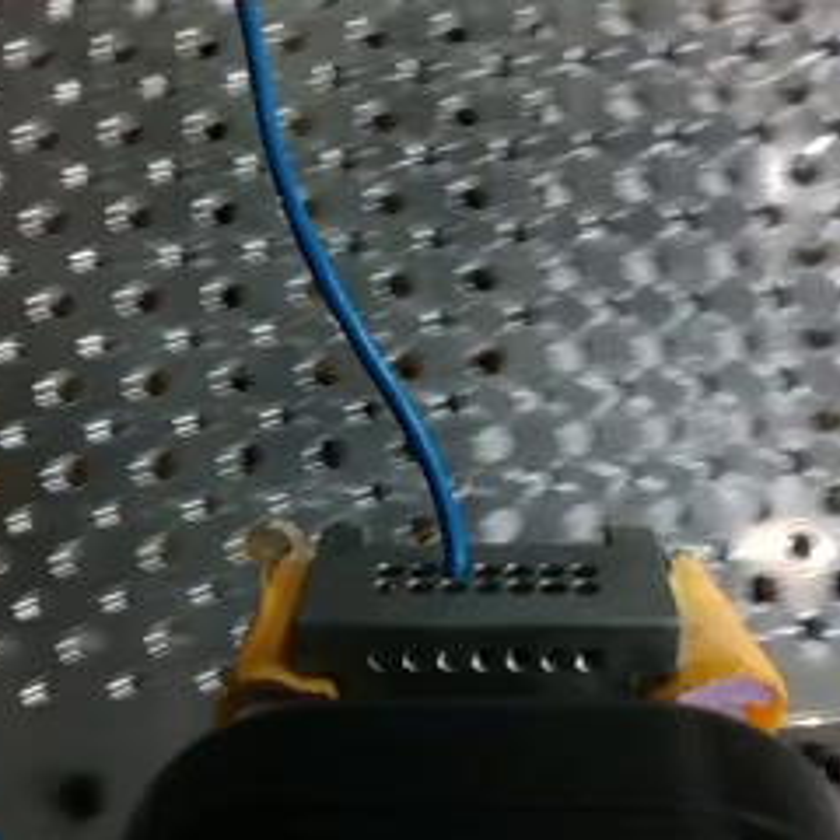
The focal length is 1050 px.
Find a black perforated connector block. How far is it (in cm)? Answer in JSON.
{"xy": [554, 624], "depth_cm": 10.7}
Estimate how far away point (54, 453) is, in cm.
24.5
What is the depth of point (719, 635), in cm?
11.5
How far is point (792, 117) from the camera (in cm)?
25.3
